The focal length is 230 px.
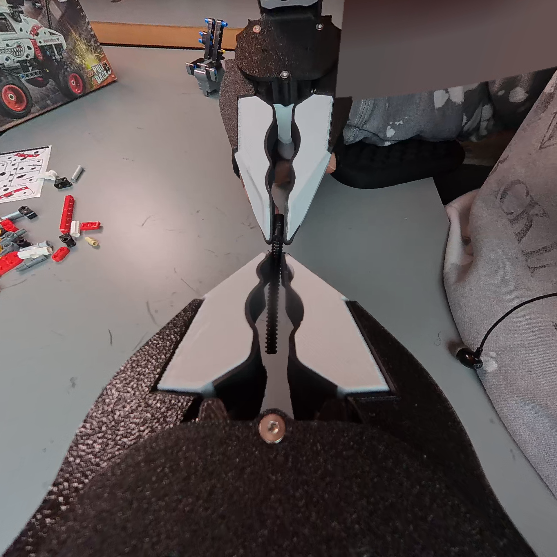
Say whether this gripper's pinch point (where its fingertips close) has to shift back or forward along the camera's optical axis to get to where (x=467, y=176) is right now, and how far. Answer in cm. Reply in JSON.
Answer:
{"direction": "forward", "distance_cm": 14.7}

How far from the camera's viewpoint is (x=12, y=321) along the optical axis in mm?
189

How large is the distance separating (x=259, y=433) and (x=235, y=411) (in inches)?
4.81

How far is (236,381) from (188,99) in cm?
47.2

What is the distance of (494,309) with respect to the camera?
16.9 cm

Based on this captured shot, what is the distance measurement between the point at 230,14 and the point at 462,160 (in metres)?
0.594

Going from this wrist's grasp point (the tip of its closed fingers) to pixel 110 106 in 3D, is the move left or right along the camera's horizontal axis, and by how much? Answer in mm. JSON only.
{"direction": "left", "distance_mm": 266}

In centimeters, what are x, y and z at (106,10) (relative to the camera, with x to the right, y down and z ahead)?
(-37.9, -59.1, 51.5)

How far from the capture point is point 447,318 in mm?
194

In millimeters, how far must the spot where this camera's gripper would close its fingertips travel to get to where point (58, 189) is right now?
294

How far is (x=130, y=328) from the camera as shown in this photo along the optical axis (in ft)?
0.614

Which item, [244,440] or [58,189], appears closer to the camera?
[244,440]

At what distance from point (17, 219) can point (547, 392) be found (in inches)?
18.31

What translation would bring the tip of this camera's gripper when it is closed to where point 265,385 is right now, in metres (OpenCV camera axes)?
(-0.009, 0.090, 0.014)

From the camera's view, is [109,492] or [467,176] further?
[467,176]

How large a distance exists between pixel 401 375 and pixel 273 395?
117 mm

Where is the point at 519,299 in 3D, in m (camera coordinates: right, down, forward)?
(0.166, 0.014, 0.161)

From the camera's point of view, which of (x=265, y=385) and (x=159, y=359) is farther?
(x=265, y=385)

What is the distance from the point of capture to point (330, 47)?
6.21 inches

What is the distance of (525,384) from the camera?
145 millimetres

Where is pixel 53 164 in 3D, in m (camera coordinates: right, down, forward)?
(-0.282, -0.143, 0.294)

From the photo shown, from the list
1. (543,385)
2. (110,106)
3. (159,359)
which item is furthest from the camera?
(110,106)

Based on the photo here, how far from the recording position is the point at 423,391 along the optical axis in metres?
0.063

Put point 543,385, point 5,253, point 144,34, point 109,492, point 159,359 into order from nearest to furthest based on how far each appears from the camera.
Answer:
point 109,492 < point 159,359 < point 543,385 < point 5,253 < point 144,34

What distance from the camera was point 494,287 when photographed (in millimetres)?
174

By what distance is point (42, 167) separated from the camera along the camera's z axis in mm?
290

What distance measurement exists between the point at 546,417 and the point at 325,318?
0.531 feet
